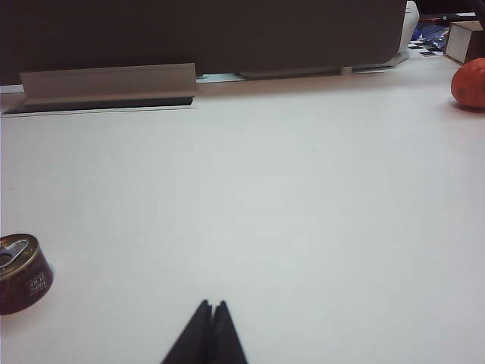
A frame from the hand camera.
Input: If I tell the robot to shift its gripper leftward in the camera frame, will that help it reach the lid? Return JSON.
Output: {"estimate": "yes"}
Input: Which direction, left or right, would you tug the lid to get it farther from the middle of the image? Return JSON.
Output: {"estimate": "left"}
